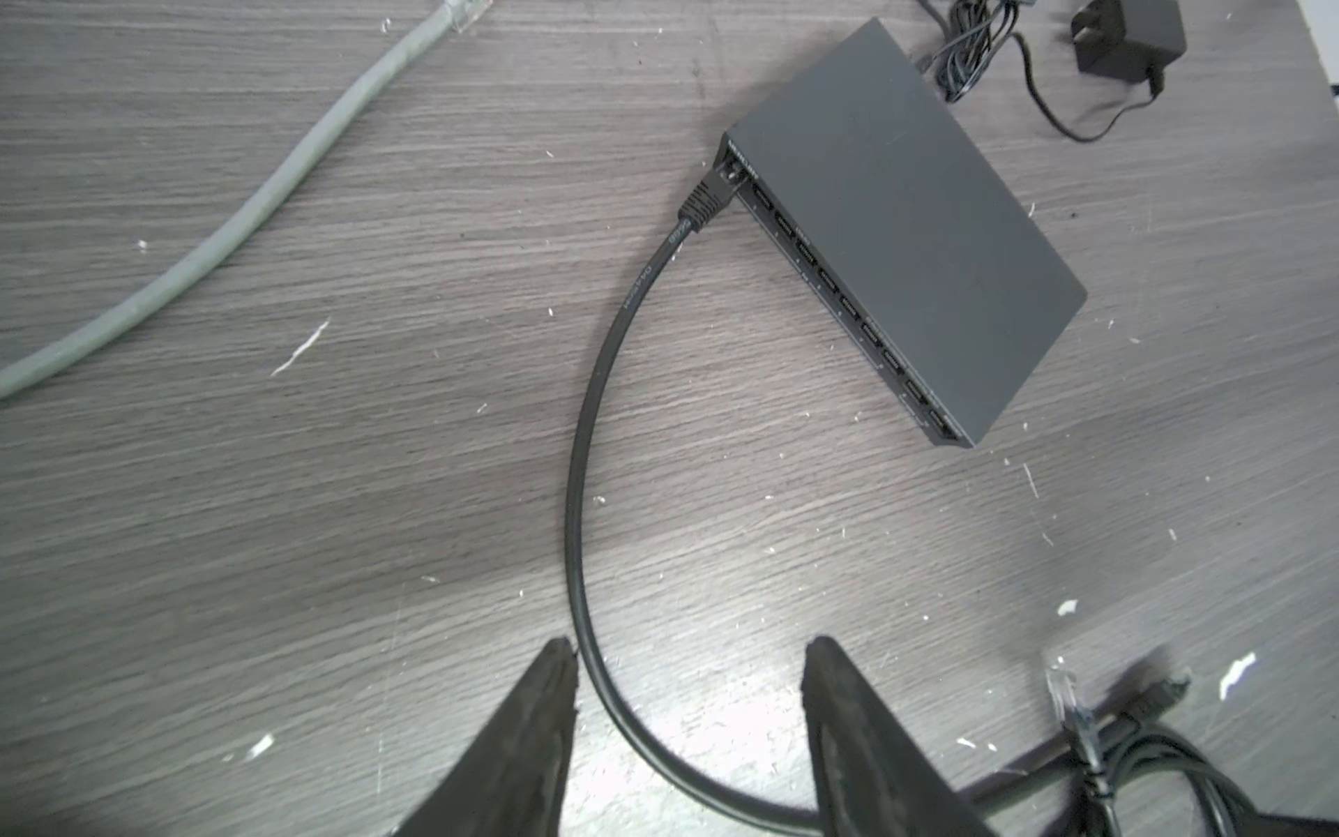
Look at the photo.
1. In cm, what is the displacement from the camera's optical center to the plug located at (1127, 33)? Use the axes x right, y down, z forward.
(24.8, -19.2, 26.2)
